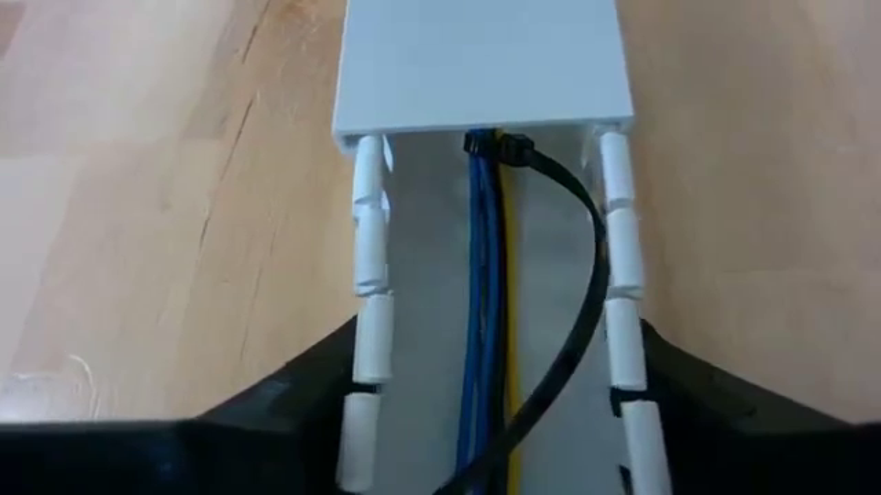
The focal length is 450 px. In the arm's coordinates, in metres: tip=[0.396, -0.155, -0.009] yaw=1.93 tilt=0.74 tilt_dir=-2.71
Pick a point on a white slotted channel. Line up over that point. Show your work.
White slotted channel: pixel (369, 260)
Going straight down, the gripper lands at: (485, 332)
Error right in the image ≈ -0.022 m
Error up in the image ≈ 0.006 m
Image right, in the arm's axes = (cos(yaw), sin(yaw)) = (cos(1.93), sin(1.93)) = (-0.352, 0.936)
Image up, in the arm's axes = (-sin(yaw), cos(yaw)) = (-0.936, -0.352)
Move = error right * image right + error up * image up = -0.022 * (-0.352, 0.936) + 0.006 * (-0.936, -0.352) = (0.002, -0.023) m
New position = tip + move = (0.396, -0.155) + (0.002, -0.023) = (0.398, -0.178) m
Length of the move = sqrt(0.002^2 + (-0.023)^2) = 0.023 m
Lined up already (within 0.02 m)? 0.023 >= 0.02, so no
